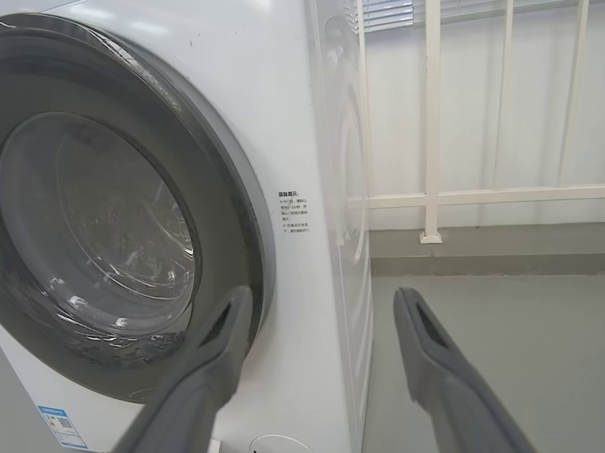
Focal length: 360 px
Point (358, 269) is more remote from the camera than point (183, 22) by 0.235 meters.
